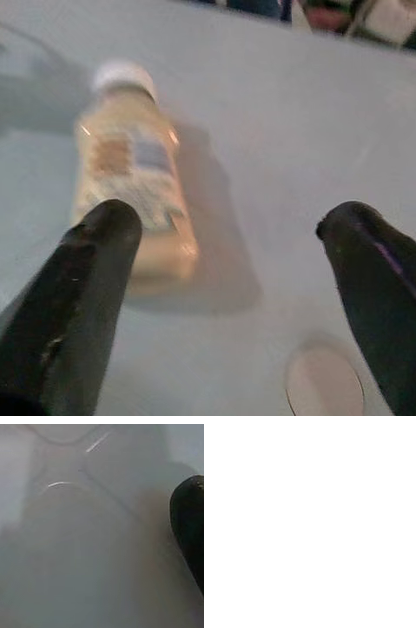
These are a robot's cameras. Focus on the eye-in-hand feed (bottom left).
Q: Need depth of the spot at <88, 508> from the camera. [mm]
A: About 123 mm.
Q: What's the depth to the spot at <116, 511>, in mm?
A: About 124 mm.
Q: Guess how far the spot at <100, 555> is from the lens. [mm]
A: About 112 mm.
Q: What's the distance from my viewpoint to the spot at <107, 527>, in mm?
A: About 120 mm.
